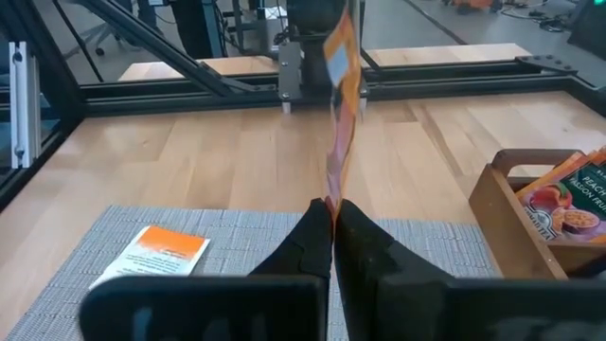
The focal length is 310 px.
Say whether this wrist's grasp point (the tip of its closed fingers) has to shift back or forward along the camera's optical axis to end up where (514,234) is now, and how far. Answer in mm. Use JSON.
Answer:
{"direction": "forward", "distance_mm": 107}

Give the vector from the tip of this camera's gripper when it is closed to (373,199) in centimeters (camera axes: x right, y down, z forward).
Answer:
(6.1, 1.1, 19.9)

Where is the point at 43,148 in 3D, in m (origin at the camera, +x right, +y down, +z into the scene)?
(-0.319, -0.027, 0.375)

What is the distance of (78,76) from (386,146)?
0.440 meters

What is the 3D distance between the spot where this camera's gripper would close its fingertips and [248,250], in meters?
0.174

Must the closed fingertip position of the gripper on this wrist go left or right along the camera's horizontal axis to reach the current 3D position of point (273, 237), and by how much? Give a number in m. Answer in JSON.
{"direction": "left", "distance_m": 0.037}

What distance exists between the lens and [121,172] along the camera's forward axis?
34.6 centimetres

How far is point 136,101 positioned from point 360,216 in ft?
1.387

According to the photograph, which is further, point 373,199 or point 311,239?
point 373,199

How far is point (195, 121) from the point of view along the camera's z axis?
0.420m

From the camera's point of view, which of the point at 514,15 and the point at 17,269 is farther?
the point at 514,15

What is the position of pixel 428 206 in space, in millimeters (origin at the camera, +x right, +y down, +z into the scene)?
(123, 35, 298)

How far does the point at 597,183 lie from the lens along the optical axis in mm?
213

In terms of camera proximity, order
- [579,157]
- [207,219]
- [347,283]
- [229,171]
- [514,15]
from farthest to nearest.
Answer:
[514,15], [229,171], [207,219], [579,157], [347,283]

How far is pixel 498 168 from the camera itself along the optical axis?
9.82 inches

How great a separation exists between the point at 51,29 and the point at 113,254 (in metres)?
0.306

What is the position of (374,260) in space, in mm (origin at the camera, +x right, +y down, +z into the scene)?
(16, 20, 67)

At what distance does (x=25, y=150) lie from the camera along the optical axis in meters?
0.349

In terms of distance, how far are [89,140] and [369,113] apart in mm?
372

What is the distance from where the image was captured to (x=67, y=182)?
0.335m

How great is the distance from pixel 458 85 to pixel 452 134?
0.111 meters

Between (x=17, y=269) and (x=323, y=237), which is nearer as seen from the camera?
(x=323, y=237)

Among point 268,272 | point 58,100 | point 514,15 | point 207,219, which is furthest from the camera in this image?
point 514,15

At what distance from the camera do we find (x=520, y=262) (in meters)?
0.211

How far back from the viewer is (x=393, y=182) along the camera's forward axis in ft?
1.066

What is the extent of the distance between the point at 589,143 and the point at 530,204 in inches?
8.38

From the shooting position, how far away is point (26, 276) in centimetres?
25.0
